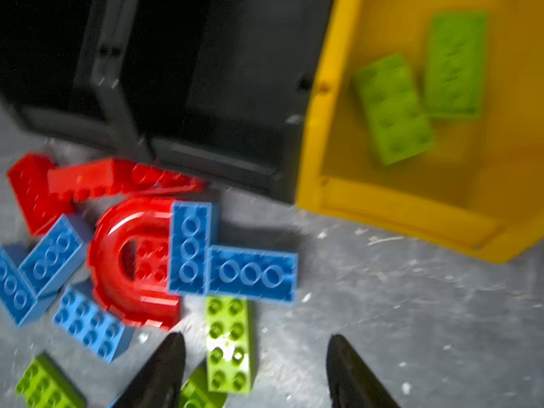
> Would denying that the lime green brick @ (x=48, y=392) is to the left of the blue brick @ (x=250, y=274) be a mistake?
yes
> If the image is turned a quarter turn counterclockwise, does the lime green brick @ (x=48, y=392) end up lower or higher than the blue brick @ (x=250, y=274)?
lower
